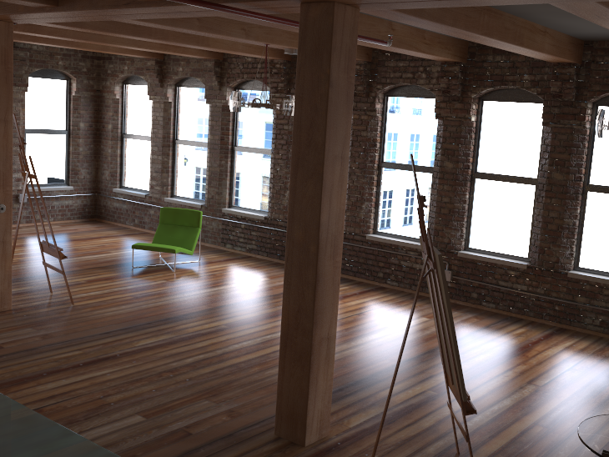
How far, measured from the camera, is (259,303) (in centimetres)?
911

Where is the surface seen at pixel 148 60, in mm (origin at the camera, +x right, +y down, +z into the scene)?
(-2735, -2943, 12987)

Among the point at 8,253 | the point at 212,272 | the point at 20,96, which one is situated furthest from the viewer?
the point at 20,96

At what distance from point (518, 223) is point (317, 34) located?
17.3ft

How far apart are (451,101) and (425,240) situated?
17.2 feet

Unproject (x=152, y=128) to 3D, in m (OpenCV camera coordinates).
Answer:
(-2.75, -1.82, 13.41)

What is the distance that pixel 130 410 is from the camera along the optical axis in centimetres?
573

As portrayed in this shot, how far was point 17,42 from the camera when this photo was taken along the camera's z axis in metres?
12.8

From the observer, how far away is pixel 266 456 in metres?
5.10

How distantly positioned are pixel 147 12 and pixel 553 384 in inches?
194

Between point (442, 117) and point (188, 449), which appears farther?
point (442, 117)

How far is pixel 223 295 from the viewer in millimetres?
9407

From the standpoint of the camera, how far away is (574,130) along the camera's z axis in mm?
8596

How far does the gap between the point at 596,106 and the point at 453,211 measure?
2.19 m

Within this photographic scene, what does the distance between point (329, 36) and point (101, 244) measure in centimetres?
831

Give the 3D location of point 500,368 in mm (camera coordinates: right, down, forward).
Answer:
(1936, 1376, 7242)

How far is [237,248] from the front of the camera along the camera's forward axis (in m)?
12.3

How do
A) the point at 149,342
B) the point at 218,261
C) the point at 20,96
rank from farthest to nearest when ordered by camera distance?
the point at 20,96 > the point at 218,261 > the point at 149,342

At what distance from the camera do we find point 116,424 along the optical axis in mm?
5464

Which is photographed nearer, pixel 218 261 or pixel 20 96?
pixel 218 261

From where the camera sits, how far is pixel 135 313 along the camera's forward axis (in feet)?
27.5

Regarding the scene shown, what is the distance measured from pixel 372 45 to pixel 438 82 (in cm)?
196

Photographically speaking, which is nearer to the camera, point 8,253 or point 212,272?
point 8,253
